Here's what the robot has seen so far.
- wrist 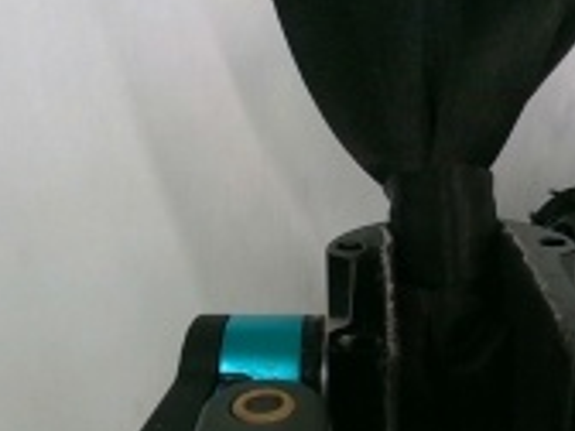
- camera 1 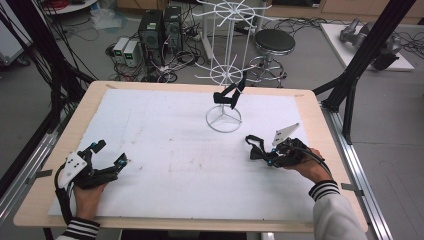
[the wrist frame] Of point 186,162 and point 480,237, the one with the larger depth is point 186,162.
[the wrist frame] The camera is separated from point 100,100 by 14.8 cm.
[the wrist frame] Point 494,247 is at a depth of 9.7 cm.
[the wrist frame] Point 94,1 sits 15.5 cm from the camera.
